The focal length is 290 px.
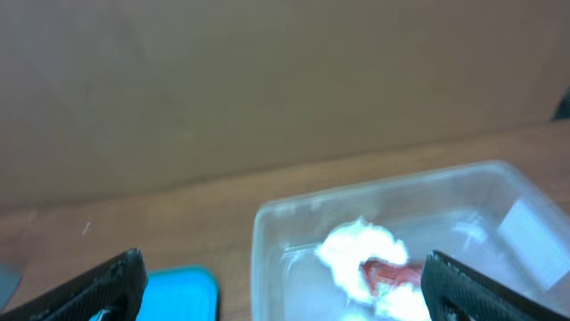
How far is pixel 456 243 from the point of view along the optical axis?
0.400 m

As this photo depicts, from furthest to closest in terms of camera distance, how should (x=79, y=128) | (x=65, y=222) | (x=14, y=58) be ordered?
(x=65, y=222) > (x=79, y=128) > (x=14, y=58)

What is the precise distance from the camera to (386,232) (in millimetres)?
428

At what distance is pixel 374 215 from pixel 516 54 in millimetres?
342

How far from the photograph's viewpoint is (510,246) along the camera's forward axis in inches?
14.17

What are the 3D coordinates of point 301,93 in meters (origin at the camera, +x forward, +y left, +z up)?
(0.473, -0.031, 0.108)

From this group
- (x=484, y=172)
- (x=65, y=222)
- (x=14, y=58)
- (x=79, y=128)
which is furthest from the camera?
(x=65, y=222)

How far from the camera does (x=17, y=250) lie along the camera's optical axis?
1.827 ft

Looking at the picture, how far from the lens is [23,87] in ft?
1.404

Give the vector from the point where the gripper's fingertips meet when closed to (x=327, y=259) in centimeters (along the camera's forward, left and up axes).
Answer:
(30.6, -6.2, -10.5)

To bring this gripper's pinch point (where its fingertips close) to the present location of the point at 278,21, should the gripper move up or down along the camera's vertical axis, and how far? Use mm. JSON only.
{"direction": "up", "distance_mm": 223}

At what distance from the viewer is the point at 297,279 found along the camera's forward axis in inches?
16.04

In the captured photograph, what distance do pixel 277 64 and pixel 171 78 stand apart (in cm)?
16.3

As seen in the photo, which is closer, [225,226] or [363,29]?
[363,29]

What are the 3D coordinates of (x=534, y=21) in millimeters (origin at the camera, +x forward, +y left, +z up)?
(417, -366, 199)

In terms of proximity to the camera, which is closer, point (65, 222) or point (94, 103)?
point (94, 103)

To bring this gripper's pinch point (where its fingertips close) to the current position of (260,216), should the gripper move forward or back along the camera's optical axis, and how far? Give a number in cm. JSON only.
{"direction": "forward", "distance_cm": 27.8}

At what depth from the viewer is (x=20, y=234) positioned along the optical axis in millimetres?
585

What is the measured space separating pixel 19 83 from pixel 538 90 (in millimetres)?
836

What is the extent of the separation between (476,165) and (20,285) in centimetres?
73.8

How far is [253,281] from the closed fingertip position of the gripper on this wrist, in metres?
0.235

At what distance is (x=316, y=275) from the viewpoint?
1.329ft

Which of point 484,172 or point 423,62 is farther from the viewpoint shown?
point 423,62

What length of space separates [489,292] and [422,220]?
1.305 ft

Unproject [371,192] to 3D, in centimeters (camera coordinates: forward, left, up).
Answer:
(37.3, -11.5, -4.3)

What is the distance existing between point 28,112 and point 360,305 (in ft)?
1.891

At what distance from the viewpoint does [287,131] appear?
52.2 cm
